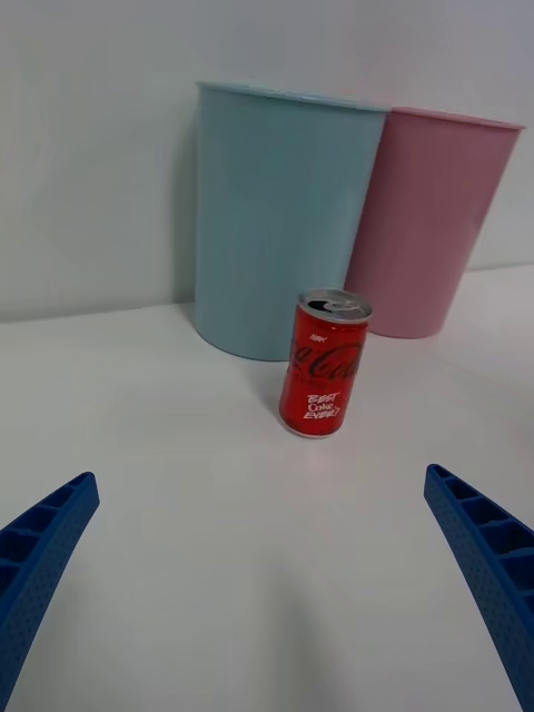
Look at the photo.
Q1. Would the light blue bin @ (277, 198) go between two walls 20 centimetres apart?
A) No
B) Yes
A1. B)

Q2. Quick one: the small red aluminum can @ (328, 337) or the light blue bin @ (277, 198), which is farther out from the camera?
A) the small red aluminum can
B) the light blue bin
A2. B)

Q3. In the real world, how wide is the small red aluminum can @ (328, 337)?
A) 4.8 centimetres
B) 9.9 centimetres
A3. A)

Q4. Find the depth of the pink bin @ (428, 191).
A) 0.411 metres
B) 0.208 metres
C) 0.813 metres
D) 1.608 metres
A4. A)

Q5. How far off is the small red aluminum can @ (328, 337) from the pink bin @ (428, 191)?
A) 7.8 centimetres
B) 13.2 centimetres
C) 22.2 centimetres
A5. C)

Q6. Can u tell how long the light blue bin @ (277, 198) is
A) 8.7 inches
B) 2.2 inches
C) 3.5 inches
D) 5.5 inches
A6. A)

